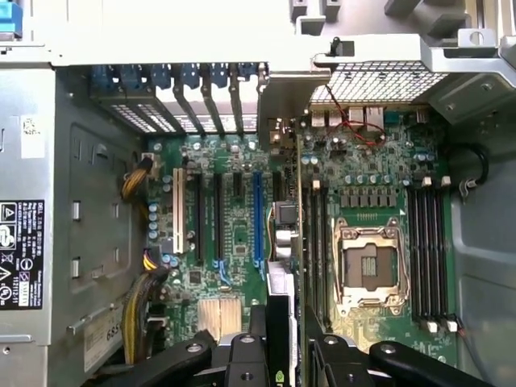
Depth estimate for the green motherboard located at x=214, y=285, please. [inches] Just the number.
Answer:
13.0
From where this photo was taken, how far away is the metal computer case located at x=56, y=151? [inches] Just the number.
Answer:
7.6
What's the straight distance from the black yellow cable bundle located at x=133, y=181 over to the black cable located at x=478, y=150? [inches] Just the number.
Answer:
12.4
